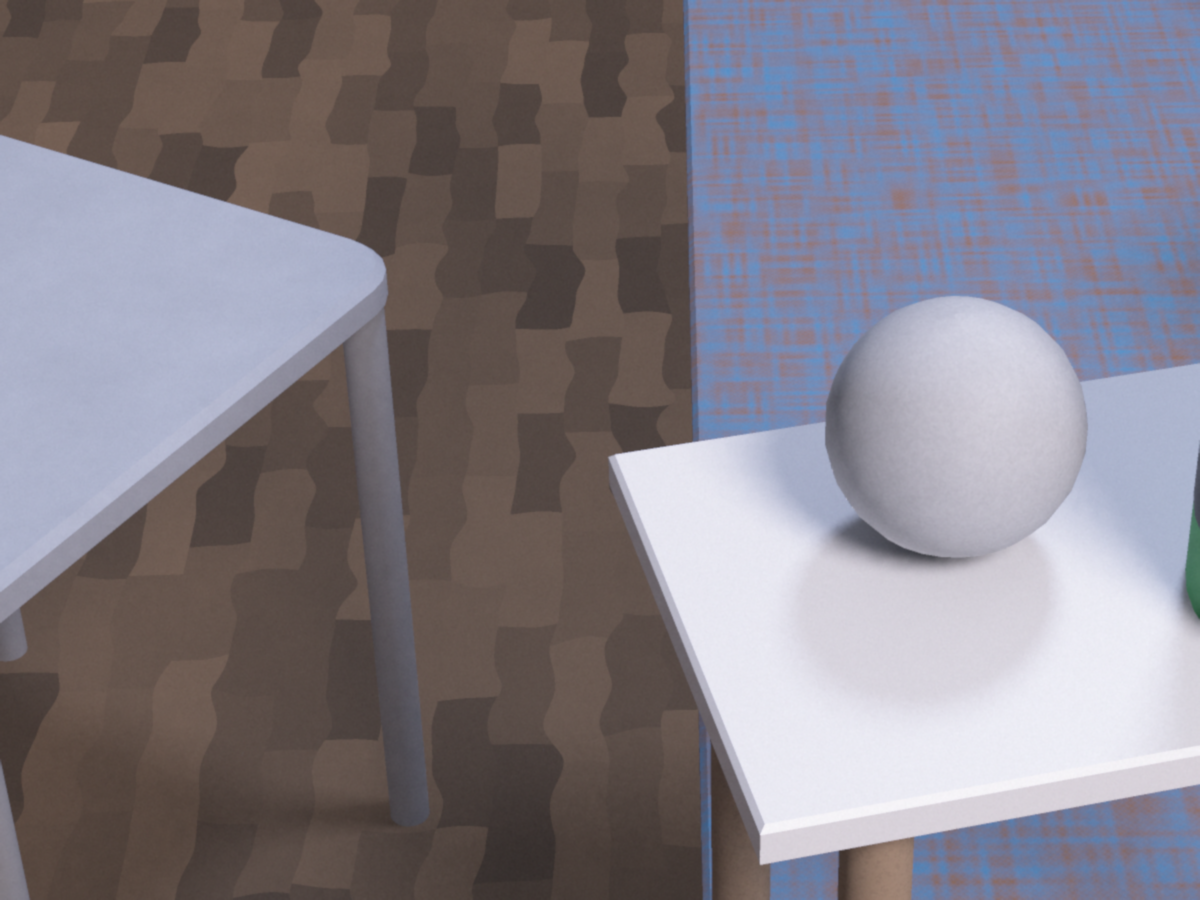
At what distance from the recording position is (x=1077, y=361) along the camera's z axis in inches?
36.58

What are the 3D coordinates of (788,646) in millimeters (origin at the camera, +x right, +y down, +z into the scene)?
(30, 31, 432)

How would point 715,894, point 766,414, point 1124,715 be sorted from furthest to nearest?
1. point 766,414
2. point 715,894
3. point 1124,715

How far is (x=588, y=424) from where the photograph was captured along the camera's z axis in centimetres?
234.1

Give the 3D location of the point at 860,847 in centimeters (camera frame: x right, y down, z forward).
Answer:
(4.0, 6.1, 41.3)

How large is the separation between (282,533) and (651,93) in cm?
82.0

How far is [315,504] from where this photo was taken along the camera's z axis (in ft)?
7.405

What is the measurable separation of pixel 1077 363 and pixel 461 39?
209.4 centimetres

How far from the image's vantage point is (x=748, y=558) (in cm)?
45.1

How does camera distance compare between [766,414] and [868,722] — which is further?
[766,414]

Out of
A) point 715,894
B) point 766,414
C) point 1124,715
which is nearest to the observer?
point 1124,715

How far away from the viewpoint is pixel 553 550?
2.195 m

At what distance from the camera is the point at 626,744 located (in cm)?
199.8

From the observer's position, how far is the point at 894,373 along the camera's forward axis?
427 millimetres

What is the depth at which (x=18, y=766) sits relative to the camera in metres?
1.999

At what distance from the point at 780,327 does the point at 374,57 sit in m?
2.034

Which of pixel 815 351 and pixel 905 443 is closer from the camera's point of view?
pixel 905 443

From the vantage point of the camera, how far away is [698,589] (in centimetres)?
44.5

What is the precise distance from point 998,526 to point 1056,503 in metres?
0.012

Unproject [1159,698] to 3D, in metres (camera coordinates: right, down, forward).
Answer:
(0.087, 0.039, 0.419)

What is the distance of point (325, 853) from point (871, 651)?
4.996 feet

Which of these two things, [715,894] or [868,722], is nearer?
[868,722]

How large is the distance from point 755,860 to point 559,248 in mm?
2083
